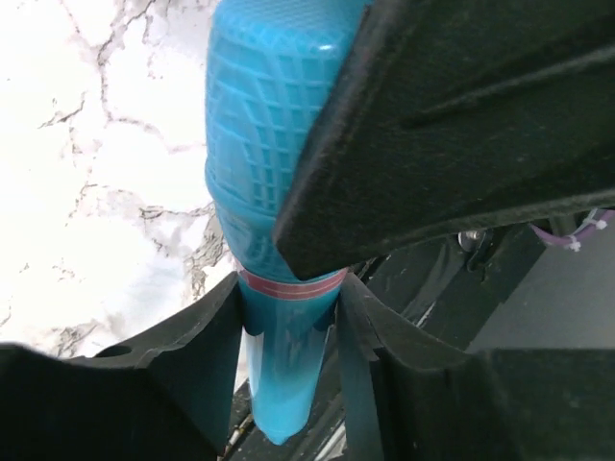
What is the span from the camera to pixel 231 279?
5.13 inches

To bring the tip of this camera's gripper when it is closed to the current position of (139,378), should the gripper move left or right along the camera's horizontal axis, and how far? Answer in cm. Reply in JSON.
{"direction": "left", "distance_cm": 1.8}

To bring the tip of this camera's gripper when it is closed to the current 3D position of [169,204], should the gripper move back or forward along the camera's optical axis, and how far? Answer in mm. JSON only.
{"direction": "forward", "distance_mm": 85}

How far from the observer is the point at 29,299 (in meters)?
0.219

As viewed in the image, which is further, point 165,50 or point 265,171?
point 165,50

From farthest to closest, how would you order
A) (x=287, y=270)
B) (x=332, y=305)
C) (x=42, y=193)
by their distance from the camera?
1. (x=42, y=193)
2. (x=332, y=305)
3. (x=287, y=270)

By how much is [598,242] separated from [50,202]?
17.82 inches

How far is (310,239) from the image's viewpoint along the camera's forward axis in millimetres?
72

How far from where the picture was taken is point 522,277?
33.7 cm

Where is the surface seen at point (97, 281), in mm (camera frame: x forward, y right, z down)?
(229, -130, 29)

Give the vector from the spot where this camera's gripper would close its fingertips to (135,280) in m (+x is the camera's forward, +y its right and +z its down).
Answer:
(0.087, -0.104, 0.010)

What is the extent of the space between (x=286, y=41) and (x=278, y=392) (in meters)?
0.131

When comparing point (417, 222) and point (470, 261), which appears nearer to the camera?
point (417, 222)

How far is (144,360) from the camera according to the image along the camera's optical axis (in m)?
0.065

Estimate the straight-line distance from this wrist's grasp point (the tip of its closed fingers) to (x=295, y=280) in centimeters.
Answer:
4.7

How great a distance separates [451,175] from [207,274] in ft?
0.695

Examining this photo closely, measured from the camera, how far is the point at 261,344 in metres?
0.131

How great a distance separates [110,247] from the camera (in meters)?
0.228

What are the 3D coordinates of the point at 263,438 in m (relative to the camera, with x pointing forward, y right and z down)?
(0.288, -0.036, 0.157)

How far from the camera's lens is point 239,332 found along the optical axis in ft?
0.423

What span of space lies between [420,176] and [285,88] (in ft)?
0.090

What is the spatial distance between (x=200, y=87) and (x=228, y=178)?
6.81 inches

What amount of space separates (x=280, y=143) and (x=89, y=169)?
0.629 ft

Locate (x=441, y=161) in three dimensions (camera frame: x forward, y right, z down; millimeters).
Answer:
(60, 21, -12)

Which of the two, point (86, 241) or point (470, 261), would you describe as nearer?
point (86, 241)

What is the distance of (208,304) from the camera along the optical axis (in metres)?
0.106

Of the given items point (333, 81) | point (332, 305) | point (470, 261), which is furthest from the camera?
point (470, 261)
